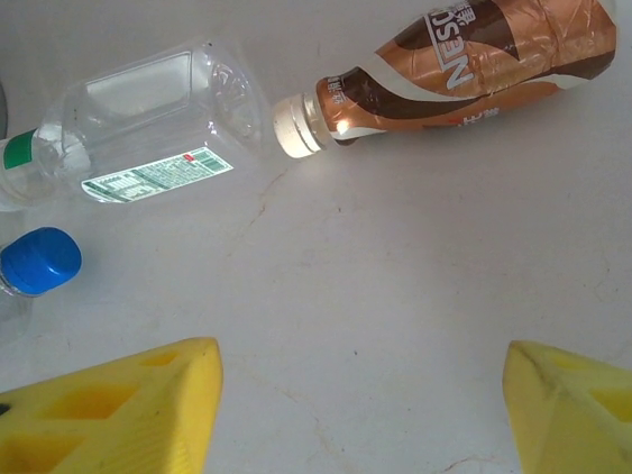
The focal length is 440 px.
If a robot used the blue-capped bottle seen at (43, 260)'s position as its estimate of where the orange-brown bottle seen at (532, 36) is, which way would that estimate be off in the image, right or left?
Answer: left
Rotate this image 180 degrees: would the blue-capped bottle seen at (43, 260) then appear lower than the orange-brown bottle seen at (532, 36)?
Answer: no
Putting the orange-brown bottle seen at (532, 36) and the blue-capped bottle seen at (43, 260) in a lunchbox without changing their sideways order in the image, on which side does the blue-capped bottle seen at (43, 260) end up: left or right?
Answer: left
